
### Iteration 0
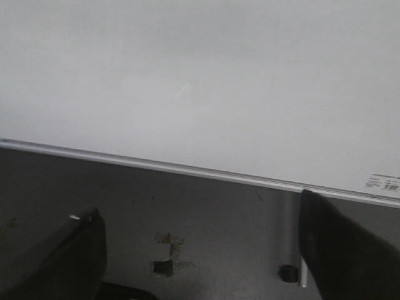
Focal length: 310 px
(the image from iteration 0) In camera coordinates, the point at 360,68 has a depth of 313 millimetres.
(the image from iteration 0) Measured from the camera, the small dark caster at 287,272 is 963 millimetres away.

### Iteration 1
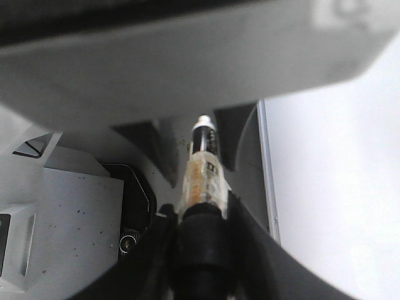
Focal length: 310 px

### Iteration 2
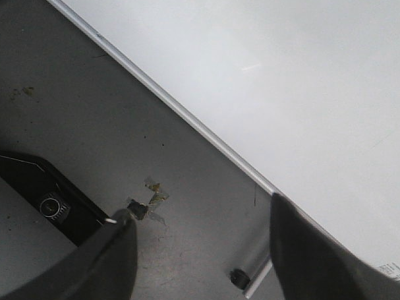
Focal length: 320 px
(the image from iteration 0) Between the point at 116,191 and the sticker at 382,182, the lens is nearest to the sticker at 382,182.
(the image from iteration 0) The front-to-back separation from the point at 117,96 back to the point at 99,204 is 705 millimetres.
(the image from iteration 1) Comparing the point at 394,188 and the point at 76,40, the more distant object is the point at 394,188.
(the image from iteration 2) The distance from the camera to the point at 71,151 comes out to 1040 millimetres.
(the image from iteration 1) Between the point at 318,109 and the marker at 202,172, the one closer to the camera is the marker at 202,172.
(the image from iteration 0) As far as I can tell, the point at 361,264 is 76 millimetres from the camera.
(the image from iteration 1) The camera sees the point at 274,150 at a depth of 486 millimetres.
